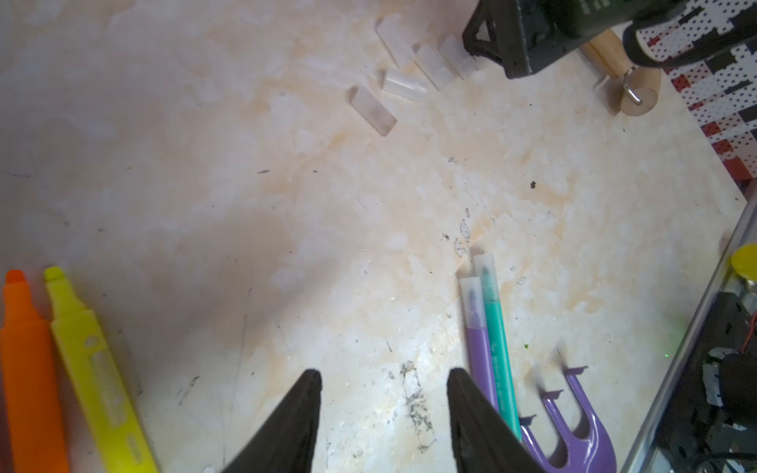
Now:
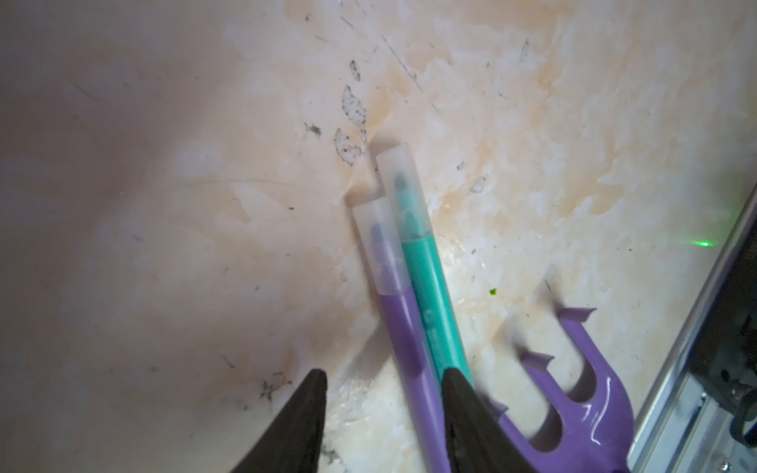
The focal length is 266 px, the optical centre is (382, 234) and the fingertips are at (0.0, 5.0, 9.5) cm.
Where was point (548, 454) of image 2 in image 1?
[558, 469]
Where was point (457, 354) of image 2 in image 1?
[509, 377]
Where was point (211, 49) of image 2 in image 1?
[411, 195]
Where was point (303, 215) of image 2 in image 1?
[435, 277]
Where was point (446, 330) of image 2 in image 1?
[504, 359]
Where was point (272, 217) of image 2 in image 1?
[421, 275]
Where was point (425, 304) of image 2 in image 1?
[493, 340]
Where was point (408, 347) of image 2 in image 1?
[482, 363]
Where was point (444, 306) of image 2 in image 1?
[504, 343]
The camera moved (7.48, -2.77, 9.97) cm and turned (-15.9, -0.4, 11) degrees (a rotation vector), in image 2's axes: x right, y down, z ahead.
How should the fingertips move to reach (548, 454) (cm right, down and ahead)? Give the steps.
Match in image 1: (558, 469)
Lens distortion: small
Corrected for the turn = (558, 469) rotated by (15.9, 0.4, -11) degrees = (562, 332)
Shift in y = 332 - 454 = -122 px
Pixels from centre = 332 - 234 = 98 px
Depth = (focal length × move down - pixels from centre × move ahead) / shift = (266 × (-2.77) - 98 × 9.97) / (-122) = (-736.82 - 977.06) / (-122) = -1713.88 / (-122) = 14.0 cm
Right of the camera ≈ 8.8 cm
Down from the camera ≈ 10.9 cm
Offset = (right, down, depth) - fingertips = (8.8, 10.9, 14.0) - (0.0, 5.0, 9.5) = (8.8, 5.9, 4.5) cm
Between the fingers? no
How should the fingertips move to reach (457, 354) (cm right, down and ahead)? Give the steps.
Match in image 1: (509, 377)
Lens distortion: small, but non-square pixels can throw off triangulation
Depth by eye ≈ 11.4 cm
Right of the camera ≈ 3.2 cm
Down from the camera ≈ 4.8 cm
Offset = (right, down, depth) - fingertips = (3.2, 4.8, 11.4) - (0.0, 5.0, 9.5) = (3.2, -0.2, 1.9) cm
Between the fingers? no
